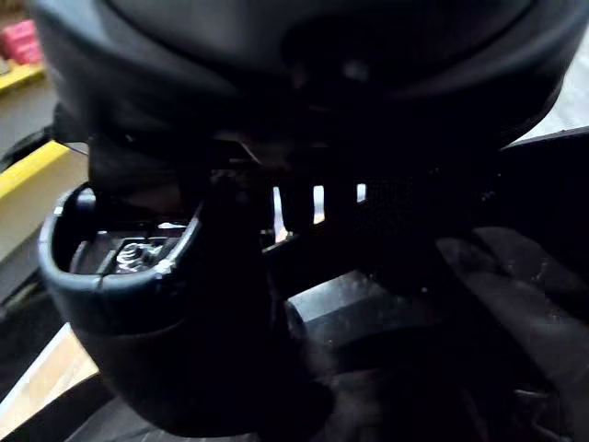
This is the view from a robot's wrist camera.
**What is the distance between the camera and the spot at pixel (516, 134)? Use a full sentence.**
The photo places the spot at pixel (516, 134) at a depth of 2.7 inches.

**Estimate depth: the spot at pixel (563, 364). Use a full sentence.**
The camera depth at the spot at pixel (563, 364) is 3.6 inches.

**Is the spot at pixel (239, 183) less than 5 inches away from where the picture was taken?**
Yes

